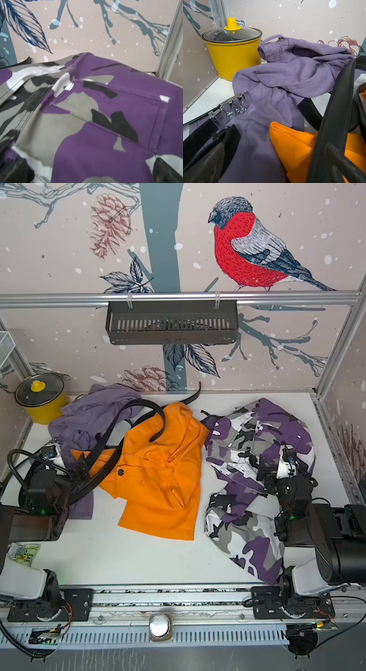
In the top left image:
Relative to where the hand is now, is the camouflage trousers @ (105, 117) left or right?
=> Right.
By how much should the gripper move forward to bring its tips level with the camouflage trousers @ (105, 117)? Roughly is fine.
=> 6cm.
